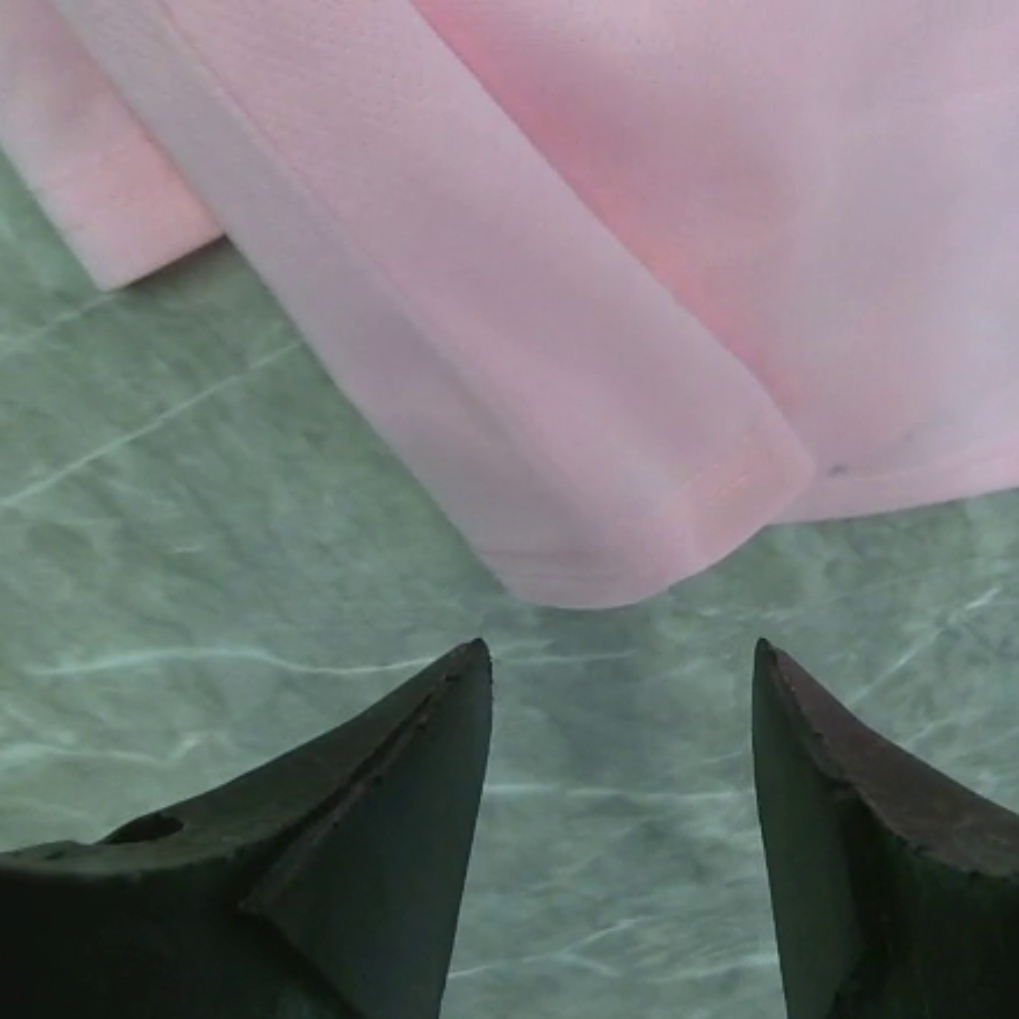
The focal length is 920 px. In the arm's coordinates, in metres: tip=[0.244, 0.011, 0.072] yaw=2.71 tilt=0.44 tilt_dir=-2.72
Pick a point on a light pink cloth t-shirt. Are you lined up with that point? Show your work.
Light pink cloth t-shirt: pixel (669, 277)
Going straight down, the gripper lands at: (577, 575)
Gap right in the picture ≈ 0.020 m
Gap up in the picture ≈ 0.051 m
Picture right, in the arm's axes = (cos(yaw), sin(yaw)) = (cos(2.71), sin(2.71)) = (-0.908, 0.418)
Picture up, in the arm's axes = (-sin(yaw), cos(yaw)) = (-0.418, -0.908)
Move = gap right · picture right + gap up · picture up = 0.020 · (-0.908, 0.418) + 0.051 · (-0.418, -0.908) = (-0.039, -0.038) m
New position = tip + move = (0.244, 0.011) + (-0.039, -0.038) = (0.205, -0.027) m
Distance to move = √((-0.039)² + (-0.038)²) = 0.054 m
Lined up (within 0.02 m)? 0.054 ≥ 0.02, so no
